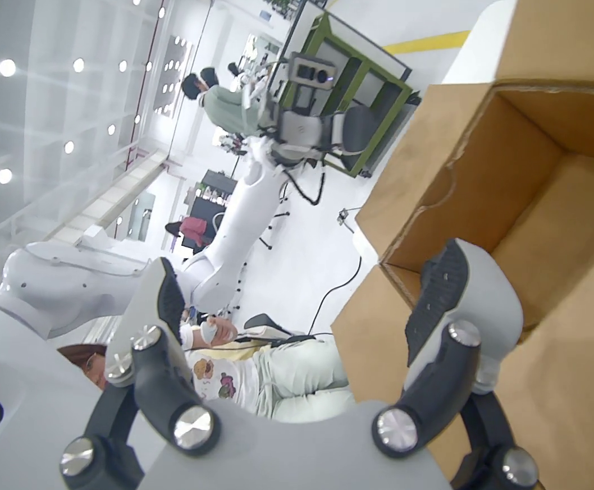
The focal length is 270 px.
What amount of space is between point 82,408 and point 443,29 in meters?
2.392

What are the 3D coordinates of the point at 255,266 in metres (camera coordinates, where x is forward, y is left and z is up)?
(4.077, 0.655, -0.319)

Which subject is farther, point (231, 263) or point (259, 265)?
point (259, 265)

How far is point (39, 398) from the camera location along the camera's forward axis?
240 millimetres

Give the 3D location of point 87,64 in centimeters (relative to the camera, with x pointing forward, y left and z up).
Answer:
(412.6, 339.7, 291.3)

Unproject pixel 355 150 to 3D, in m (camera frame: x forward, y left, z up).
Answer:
(0.337, -0.072, 0.121)

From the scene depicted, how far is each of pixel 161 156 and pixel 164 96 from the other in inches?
49.46

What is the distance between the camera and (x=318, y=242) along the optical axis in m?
2.388

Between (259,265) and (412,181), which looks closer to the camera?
(412,181)

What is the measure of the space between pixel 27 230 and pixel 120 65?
3.297 metres

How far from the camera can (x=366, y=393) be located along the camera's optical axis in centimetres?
28.3

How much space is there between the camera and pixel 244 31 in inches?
208.19

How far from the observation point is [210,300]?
55.7 centimetres

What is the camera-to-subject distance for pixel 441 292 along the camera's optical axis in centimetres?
8.4

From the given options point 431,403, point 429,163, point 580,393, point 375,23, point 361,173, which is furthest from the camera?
point 375,23

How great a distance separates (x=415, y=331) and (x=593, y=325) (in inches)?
5.49

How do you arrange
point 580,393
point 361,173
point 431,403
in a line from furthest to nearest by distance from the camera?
point 361,173 → point 580,393 → point 431,403

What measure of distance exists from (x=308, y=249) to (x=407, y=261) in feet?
7.192

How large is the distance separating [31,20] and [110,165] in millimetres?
2655

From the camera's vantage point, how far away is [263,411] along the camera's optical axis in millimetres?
873

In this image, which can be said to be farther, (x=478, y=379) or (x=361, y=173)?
(x=361, y=173)

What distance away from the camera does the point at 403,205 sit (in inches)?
13.37

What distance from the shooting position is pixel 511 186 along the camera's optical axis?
31.8 centimetres
